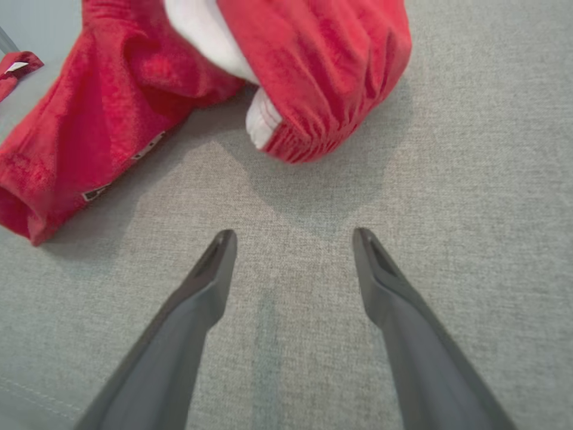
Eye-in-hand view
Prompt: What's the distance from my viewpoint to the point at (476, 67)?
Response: Approximately 16.5 centimeters.

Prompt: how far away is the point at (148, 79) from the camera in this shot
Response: Approximately 15.8 centimeters.

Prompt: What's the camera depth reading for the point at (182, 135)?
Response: Approximately 19.7 centimeters.

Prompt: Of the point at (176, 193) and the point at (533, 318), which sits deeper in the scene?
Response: The point at (176, 193).

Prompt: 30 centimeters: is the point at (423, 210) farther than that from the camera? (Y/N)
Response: N.

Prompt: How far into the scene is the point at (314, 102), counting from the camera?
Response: Approximately 9.6 centimeters.

